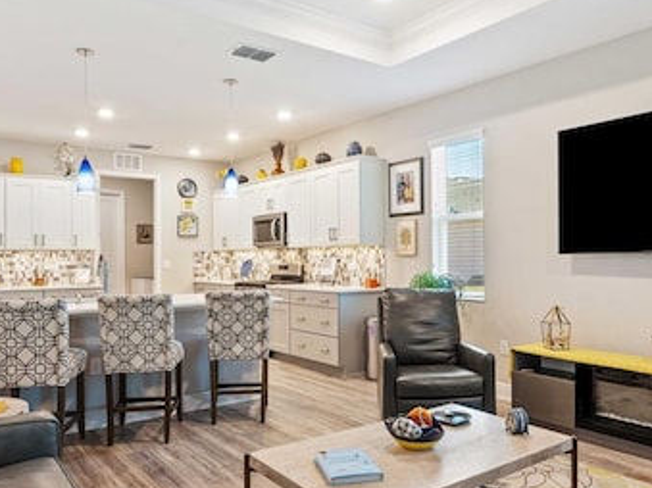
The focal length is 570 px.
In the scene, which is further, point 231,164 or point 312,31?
point 231,164

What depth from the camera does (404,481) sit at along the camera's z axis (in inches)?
76.8

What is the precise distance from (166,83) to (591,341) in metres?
4.14

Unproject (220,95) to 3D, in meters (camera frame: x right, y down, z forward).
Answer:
(-1.01, -1.43, 5.50)

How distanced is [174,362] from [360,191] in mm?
2871

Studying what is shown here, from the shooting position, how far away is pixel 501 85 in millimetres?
4873

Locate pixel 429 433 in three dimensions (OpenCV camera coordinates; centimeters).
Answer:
(41, 76, 224)

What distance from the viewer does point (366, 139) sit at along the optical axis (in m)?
6.44

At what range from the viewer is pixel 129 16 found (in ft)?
12.3

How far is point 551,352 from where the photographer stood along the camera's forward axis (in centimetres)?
393

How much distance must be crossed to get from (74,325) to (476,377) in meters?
2.87

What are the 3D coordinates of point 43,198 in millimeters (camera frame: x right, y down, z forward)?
(-3593, -570, 7275)

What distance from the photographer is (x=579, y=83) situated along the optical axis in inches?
169

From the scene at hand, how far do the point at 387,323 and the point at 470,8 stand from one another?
2.26 meters

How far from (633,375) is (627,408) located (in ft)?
0.72

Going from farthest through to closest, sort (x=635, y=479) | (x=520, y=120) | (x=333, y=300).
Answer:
(x=333, y=300), (x=520, y=120), (x=635, y=479)

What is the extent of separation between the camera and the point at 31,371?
3500mm

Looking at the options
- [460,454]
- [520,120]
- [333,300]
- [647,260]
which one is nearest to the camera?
[460,454]

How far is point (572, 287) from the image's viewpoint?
4.29 metres

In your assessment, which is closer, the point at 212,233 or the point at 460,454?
the point at 460,454

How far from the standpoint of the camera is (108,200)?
9.29m

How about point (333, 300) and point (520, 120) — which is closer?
point (520, 120)

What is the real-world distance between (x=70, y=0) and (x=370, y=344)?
12.8ft
